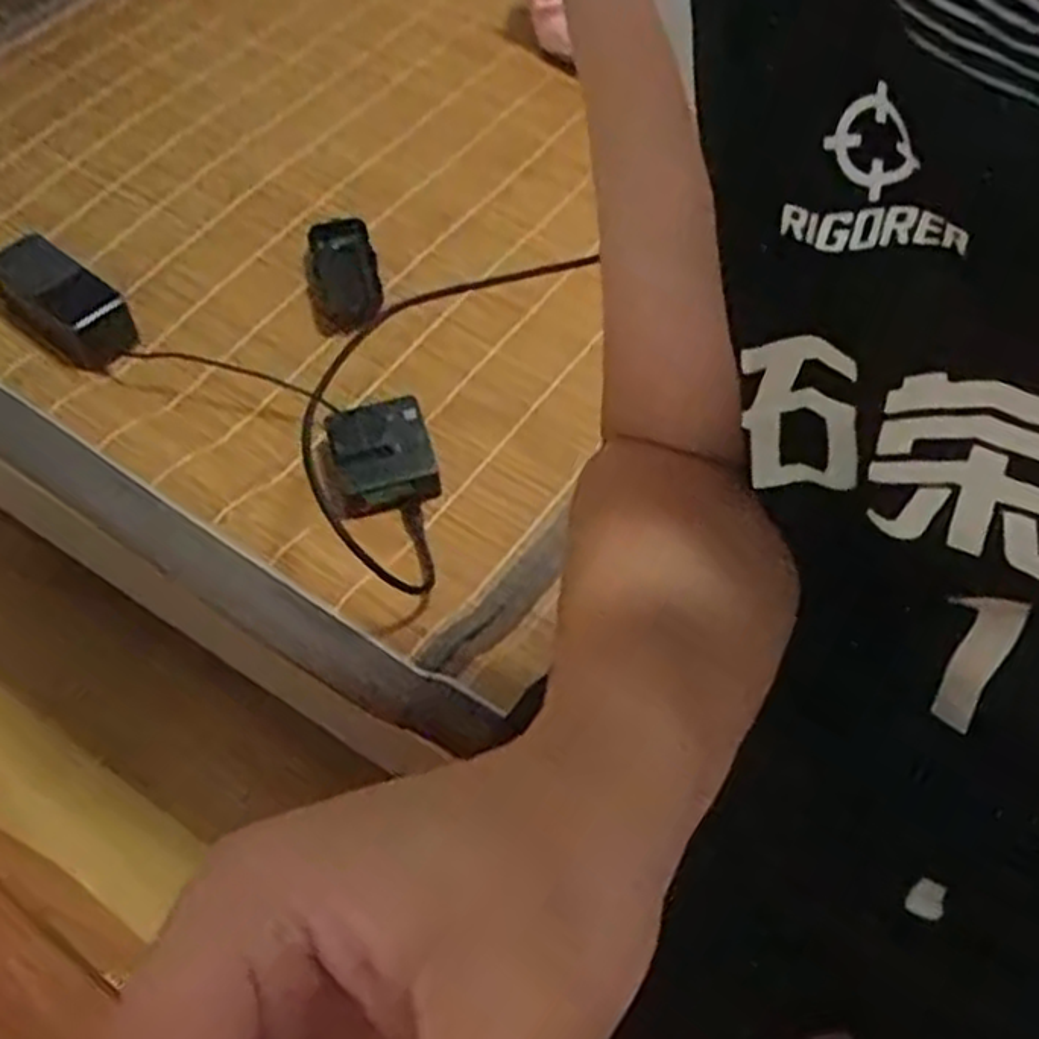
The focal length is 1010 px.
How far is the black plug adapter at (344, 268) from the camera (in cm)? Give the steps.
Endpoints: (332, 219), (354, 331)
Physical size ≈ 9.7 cm
Size in pixels = √((354 - 332)² + (331 - 219)²) = 114 px
Distance from the camera = focal length · physical size / size in pixels = 1010 · 9.7 / 114 = 85.9 cm
